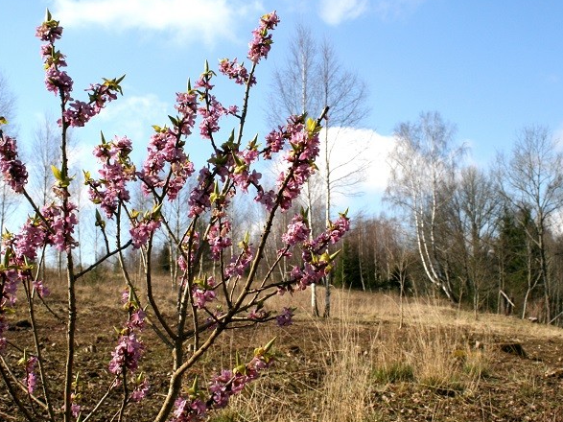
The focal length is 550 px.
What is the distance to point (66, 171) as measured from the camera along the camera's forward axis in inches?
68.9

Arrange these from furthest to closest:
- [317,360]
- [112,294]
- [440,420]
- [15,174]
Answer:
[112,294] > [317,360] > [440,420] > [15,174]

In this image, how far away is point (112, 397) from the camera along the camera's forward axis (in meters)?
4.07

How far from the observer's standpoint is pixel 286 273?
2085mm

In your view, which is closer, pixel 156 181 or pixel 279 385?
pixel 156 181

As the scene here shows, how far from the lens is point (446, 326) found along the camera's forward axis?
6583mm

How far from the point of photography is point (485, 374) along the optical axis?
17.4ft

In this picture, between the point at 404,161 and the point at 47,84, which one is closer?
the point at 47,84

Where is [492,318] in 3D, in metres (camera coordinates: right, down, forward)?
(6.21, 3.18, 16.42)

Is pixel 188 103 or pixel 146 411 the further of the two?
pixel 146 411

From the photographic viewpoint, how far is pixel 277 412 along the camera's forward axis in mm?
3781

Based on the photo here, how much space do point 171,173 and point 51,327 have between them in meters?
6.10

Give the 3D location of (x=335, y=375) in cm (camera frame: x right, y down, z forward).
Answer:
(38, 116, 390)

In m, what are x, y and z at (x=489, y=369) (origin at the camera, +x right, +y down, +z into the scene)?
(2.06, 1.57, 5.53)

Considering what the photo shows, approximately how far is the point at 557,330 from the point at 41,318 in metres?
13.5

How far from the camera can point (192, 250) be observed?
2088 mm

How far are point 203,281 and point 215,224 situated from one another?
0.24m

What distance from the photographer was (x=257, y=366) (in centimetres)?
191

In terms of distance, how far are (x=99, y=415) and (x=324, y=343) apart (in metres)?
3.46

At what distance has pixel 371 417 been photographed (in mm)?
3557

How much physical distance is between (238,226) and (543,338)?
1723 centimetres

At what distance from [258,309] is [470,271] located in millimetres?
26187

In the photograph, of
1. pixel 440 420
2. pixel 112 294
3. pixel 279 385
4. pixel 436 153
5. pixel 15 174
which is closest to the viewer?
pixel 15 174
